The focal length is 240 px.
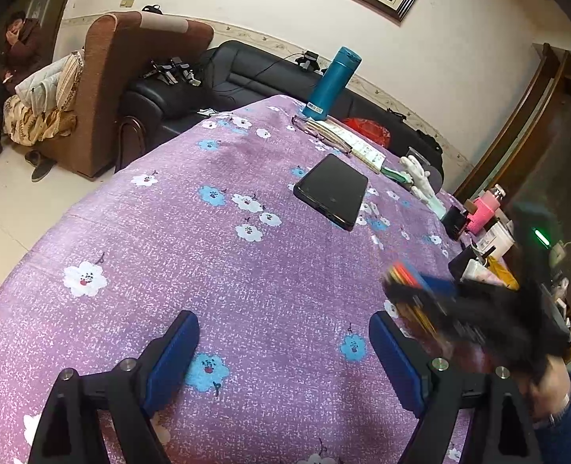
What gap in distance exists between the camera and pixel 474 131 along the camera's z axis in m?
1.456

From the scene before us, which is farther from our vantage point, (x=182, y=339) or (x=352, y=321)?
(x=352, y=321)

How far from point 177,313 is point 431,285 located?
225mm

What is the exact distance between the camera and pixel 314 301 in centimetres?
16.2

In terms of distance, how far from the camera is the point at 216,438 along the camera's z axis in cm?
7.3

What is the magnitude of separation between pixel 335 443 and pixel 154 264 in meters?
0.143

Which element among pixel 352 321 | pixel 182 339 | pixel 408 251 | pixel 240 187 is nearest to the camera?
pixel 182 339

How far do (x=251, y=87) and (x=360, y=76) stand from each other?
0.784 meters

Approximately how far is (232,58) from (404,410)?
1.729 m

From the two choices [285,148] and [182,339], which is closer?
[182,339]

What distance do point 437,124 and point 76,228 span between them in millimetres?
2122

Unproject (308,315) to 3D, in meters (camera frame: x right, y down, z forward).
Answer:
(0.015, 0.054, 0.151)

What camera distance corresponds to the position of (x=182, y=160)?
20.3cm

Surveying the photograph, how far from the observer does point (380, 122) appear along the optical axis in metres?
1.431

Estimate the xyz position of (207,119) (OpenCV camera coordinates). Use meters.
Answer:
(-0.103, -0.151, 0.289)

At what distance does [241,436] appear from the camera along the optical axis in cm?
7.9

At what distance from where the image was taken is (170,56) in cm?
101.8

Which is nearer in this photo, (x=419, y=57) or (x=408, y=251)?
(x=408, y=251)

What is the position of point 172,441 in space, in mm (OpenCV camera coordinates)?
(-46, 85, 63)

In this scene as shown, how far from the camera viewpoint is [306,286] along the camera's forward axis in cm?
16.9

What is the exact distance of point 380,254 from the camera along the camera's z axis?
251 millimetres

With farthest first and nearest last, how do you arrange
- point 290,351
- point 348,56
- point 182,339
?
point 348,56 → point 290,351 → point 182,339
